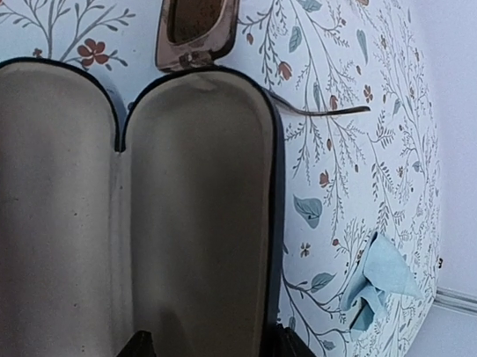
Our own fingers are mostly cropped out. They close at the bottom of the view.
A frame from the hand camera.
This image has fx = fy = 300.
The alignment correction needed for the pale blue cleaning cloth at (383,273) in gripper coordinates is 6in right and 3in down.
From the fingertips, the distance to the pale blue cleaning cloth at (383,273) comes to 9in.
